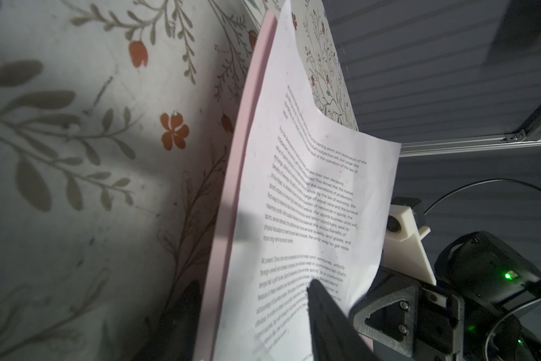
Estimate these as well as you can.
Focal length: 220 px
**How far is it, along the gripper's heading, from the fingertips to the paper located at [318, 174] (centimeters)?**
Approx. 10.5 centimeters

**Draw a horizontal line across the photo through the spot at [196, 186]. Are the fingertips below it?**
Yes

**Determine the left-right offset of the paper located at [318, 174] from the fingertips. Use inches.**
2.3 inches to the right

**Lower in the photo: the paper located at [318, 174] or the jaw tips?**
The jaw tips

